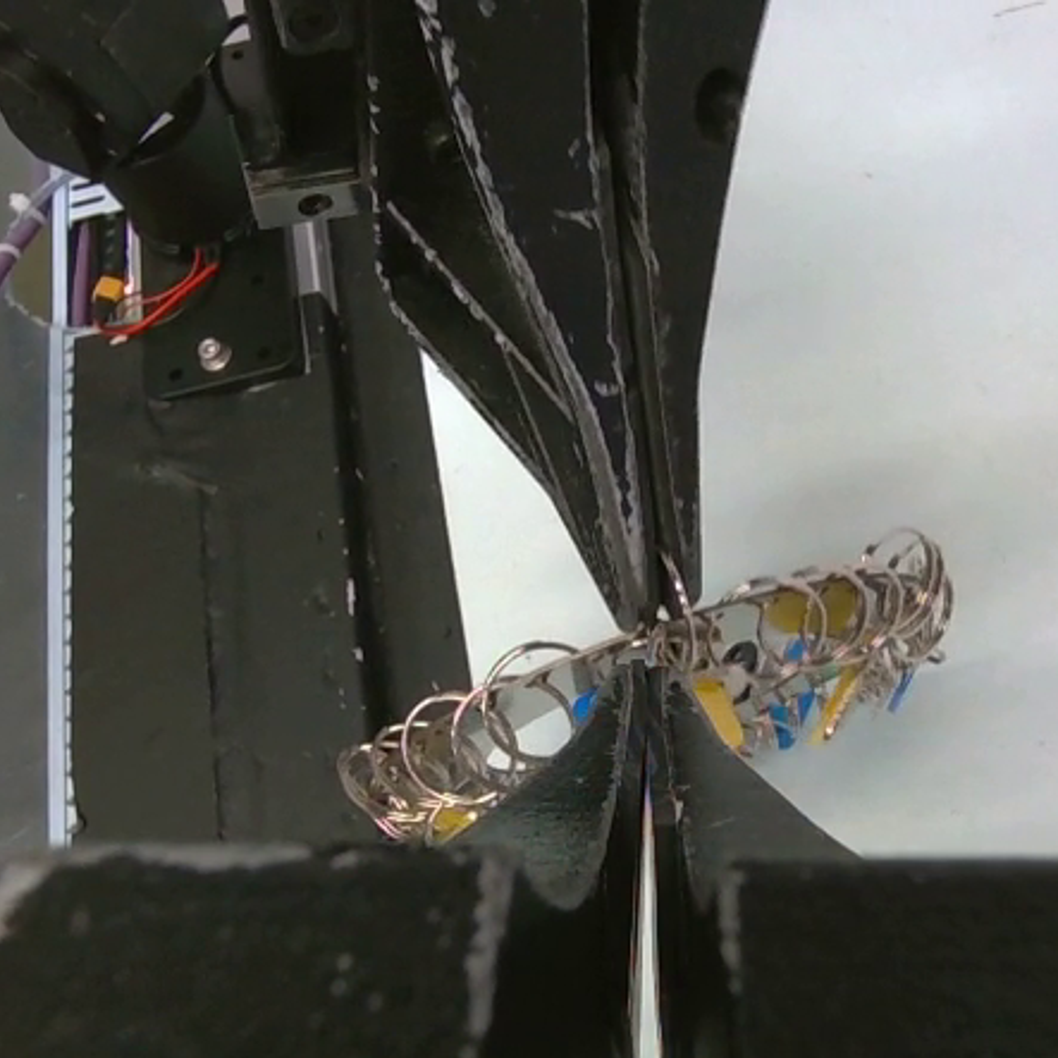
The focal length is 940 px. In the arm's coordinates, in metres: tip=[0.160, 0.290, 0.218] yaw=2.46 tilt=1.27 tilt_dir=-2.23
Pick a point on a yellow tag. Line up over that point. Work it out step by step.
Yellow tag: pixel (791, 610)
Spot straight below the gripper: (696, 833)
Offset right in the picture ≈ 0.026 m
Offset up in the picture ≈ 0.024 m
Picture right, in the arm's axes = (cos(yaw), sin(yaw)) = (cos(2.46), sin(2.46)) = (-0.777, 0.630)
Picture up, in the arm's axes = (-sin(yaw), cos(yaw)) = (-0.630, -0.777)
Move = offset right * picture right + offset up * picture up = 0.026 * (-0.777, 0.630) + 0.024 * (-0.630, -0.777) = (-0.035, -0.002) m
Goal = tip + move = (0.160, 0.290) + (-0.035, -0.002) = (0.125, 0.288) m
Distance to move = sqrt((-0.035)^2 + (-0.002)^2) = 0.035 m
Lined up to begin with (within 0.02 m)? 0.035 >= 0.02, so no
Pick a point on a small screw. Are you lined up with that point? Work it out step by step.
Small screw: pixel (211, 352)
Spot straight below the gripper: (696, 833)
Offset right in the picture ≈ -0.212 m
Offset up in the picture ≈ 0.208 m
Picture right, in the arm's axes = (cos(yaw), sin(yaw)) = (cos(2.46), sin(2.46)) = (-0.777, 0.630)
Picture up, in the arm's axes = (-sin(yaw), cos(yaw)) = (-0.630, -0.777)
Move = offset right * picture right + offset up * picture up = -0.212 * (-0.777, 0.630) + 0.208 * (-0.630, -0.777) = (0.034, -0.295) m
Goal = tip + move = (0.160, 0.290) + (0.034, -0.295) = (0.194, -0.005) m
Distance to move = sqrt(0.034^2 + (-0.295)^2) = 0.297 m
Lined up (within 0.02 m)? 0.297 >= 0.02, so no
